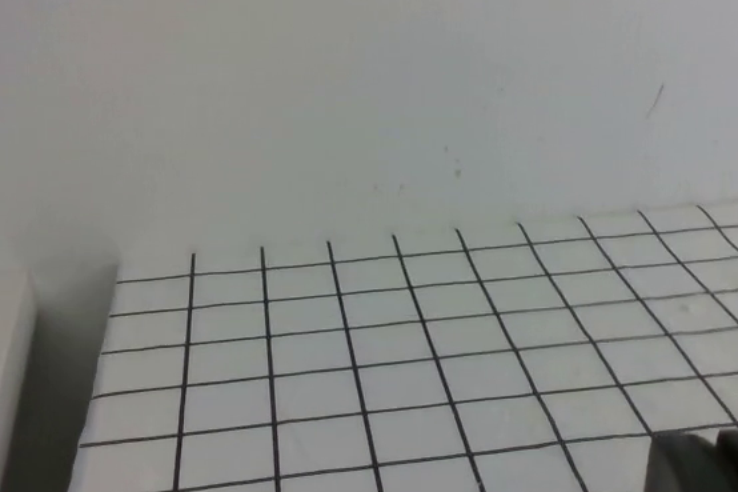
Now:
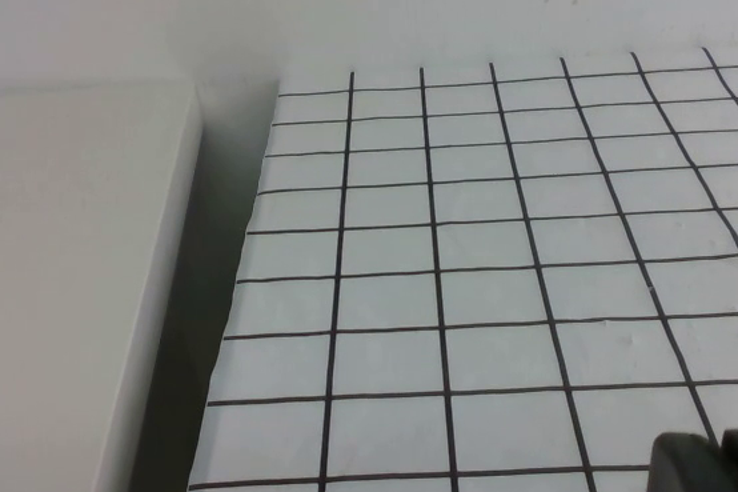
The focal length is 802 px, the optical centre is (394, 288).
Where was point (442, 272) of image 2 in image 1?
[283, 478]
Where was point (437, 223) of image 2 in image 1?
[278, 422]
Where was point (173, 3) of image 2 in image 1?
[5, 197]
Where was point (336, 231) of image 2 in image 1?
[175, 437]
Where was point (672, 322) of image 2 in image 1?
out of view
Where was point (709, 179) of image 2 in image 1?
[528, 362]
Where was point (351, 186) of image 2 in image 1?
[191, 383]
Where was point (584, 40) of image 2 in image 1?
[413, 221]
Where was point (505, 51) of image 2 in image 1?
[342, 232]
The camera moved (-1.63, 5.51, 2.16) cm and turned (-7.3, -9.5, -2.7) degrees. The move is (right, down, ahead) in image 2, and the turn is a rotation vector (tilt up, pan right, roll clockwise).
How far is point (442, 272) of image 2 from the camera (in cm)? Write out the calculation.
In image 1: (283, 478)
Lens distortion: small
With the camera's turn undone = (283, 478) rotated by (7.3, 9.5, 2.7) degrees = (412, 369)
Parallax in y = 369 − 272 = 97 px
Pixels from centre = 369 − 288 = 81 px
Depth = (focal length × move down − pixels from centre × move ahead) ÷ parallax = (802 × 5.51 − 81 × 2.16) ÷ 97 = (4419.02 − 174.96) ÷ 97 = 4244.06 ÷ 97 = 43.8 cm
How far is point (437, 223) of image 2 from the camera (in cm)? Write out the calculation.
In image 1: (278, 422)
Lens distortion: small
With the camera's turn undone = (278, 422) rotated by (7.3, 9.5, 2.7) degrees = (409, 315)
Parallax in y = 315 − 223 = 92 px
Pixels from centre = 315 − 288 = 27 px
Depth = (focal length × move down − pixels from centre × move ahead) ÷ parallax = (802 × 5.51 − 27 × 2.16) ÷ 92 = (4419.02 − 58.32) ÷ 92 = 4360.7 ÷ 92 = 47.4 cm
